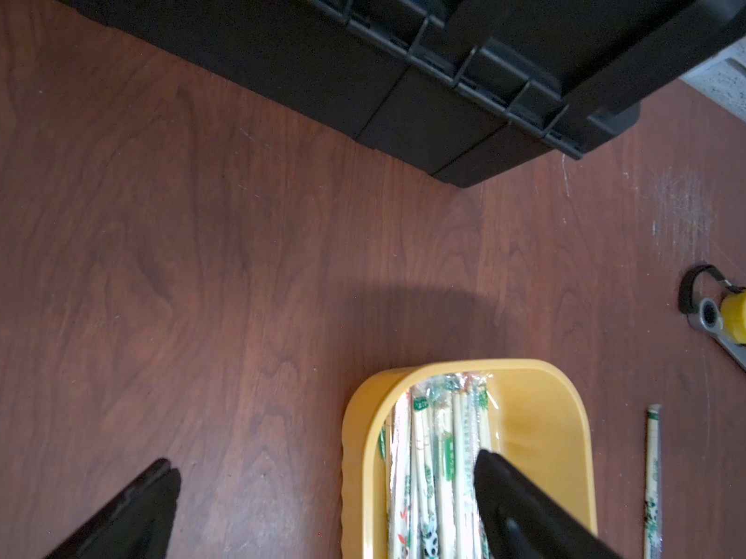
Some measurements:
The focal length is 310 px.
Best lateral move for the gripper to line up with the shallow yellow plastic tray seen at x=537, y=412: right.
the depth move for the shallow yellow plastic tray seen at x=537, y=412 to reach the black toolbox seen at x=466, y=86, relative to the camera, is closer
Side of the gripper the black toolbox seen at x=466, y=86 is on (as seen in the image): right
